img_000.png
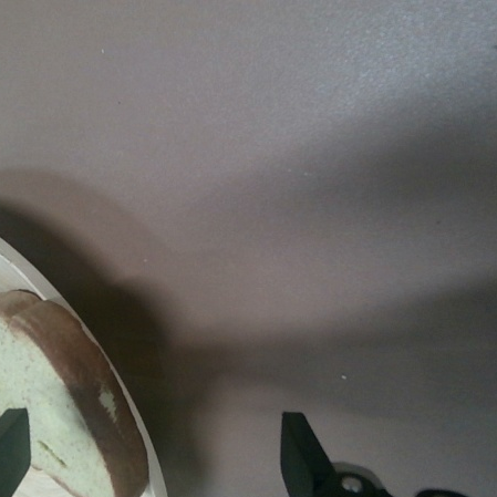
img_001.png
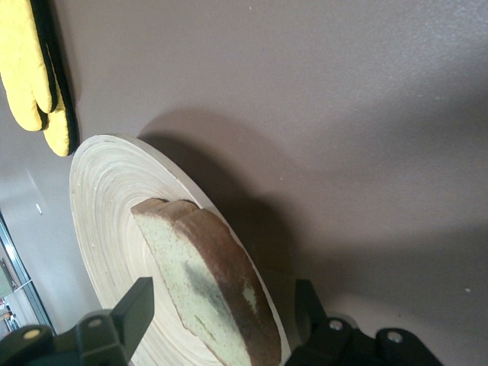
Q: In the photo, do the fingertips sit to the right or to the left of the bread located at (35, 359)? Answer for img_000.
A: Right.
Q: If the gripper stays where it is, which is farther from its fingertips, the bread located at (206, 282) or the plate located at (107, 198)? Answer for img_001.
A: The plate.
